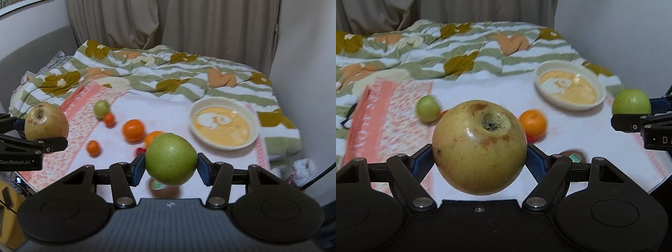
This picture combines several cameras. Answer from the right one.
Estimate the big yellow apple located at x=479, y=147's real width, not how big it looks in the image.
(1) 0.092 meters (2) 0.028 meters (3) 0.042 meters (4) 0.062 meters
(4) 0.062 meters
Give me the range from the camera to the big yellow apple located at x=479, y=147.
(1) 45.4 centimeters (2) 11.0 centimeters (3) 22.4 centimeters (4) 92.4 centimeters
(2) 11.0 centimeters
